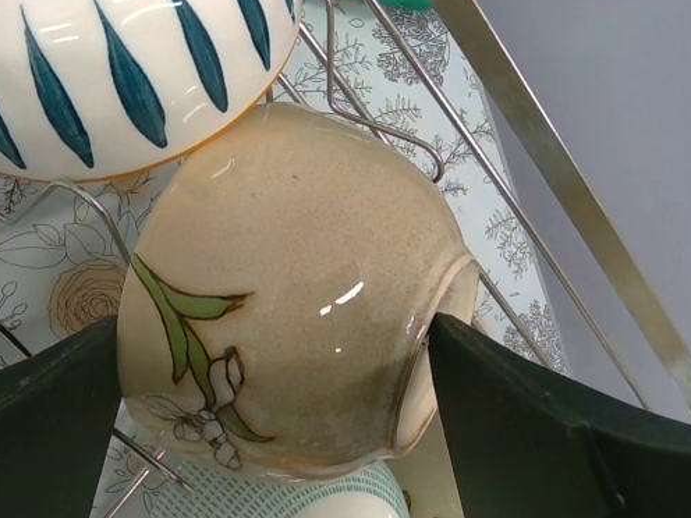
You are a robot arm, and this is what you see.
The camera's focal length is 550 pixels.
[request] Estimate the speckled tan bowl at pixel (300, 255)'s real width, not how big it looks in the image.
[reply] About 6.8 cm.
